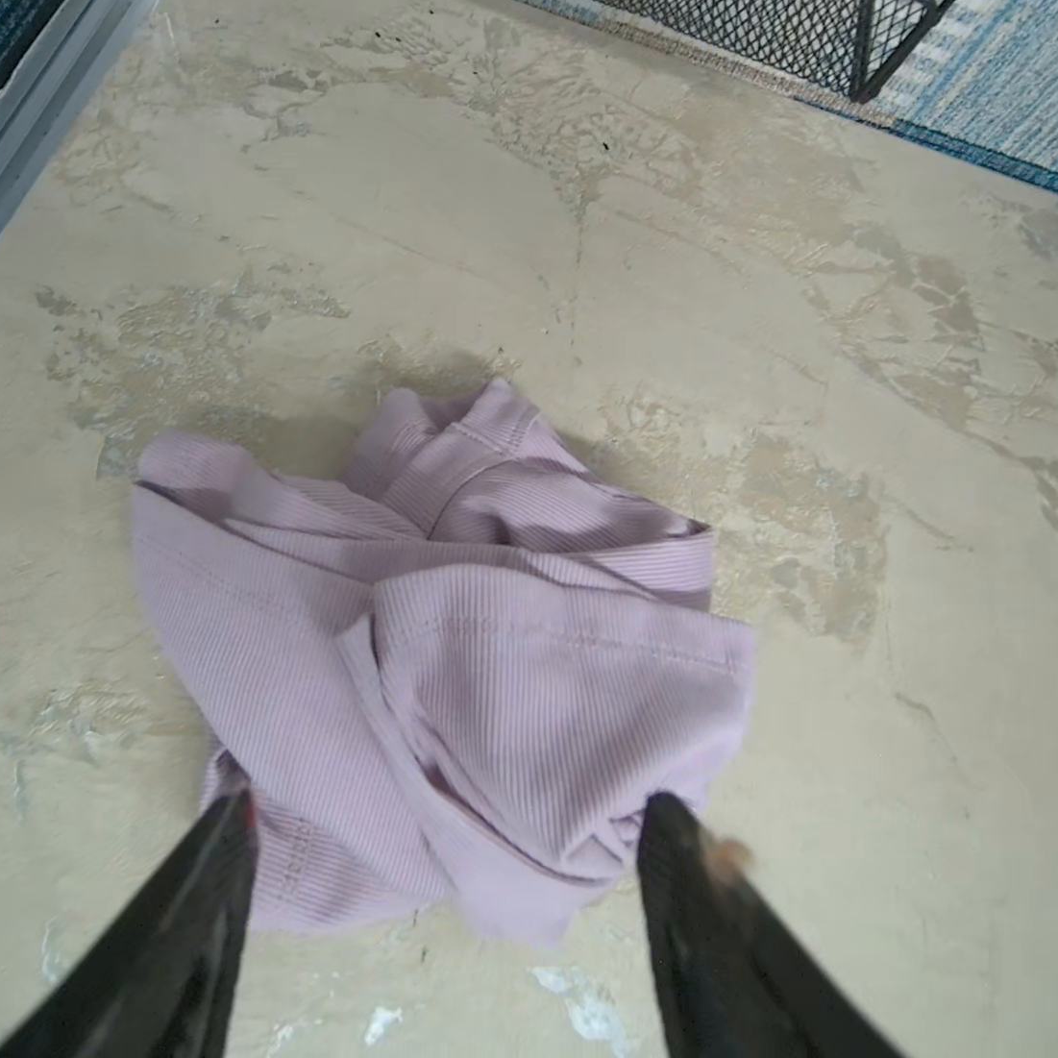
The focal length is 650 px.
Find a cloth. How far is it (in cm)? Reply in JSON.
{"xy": [453, 655], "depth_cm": 18.8}
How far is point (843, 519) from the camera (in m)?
0.301
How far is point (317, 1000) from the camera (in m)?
0.215
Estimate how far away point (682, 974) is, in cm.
8.1
